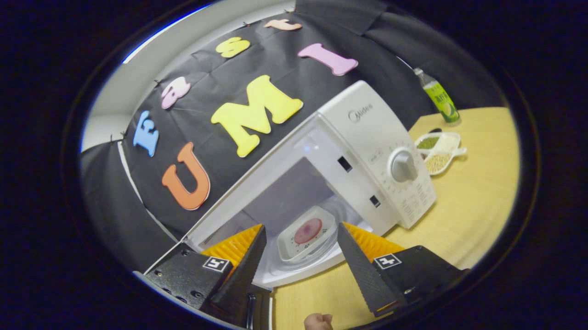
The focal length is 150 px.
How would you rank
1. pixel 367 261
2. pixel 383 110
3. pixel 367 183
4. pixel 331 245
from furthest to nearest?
pixel 331 245
pixel 367 183
pixel 383 110
pixel 367 261

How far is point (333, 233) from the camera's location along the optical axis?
0.866ft

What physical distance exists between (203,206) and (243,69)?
0.742 metres

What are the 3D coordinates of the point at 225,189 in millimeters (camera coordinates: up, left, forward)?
(-106, 290, 549)

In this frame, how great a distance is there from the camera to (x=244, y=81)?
1.733 feet

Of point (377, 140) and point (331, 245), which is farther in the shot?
point (331, 245)

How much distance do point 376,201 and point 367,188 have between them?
31 millimetres

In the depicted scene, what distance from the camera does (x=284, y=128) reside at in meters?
0.540

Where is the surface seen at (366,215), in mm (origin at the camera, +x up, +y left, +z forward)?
(-81, -105, 191)

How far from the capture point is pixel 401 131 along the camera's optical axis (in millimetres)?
145

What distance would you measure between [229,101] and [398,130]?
25.23 inches

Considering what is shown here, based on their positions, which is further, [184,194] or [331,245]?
[184,194]

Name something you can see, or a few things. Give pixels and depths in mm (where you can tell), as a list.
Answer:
- food tray [307, 233]
- microwave [367, 151]: 151 mm

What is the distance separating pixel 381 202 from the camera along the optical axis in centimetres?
18.4

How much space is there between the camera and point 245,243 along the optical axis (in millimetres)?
104

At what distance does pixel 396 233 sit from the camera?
7.53 inches

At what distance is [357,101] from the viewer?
14.0cm

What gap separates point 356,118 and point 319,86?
0.479 meters
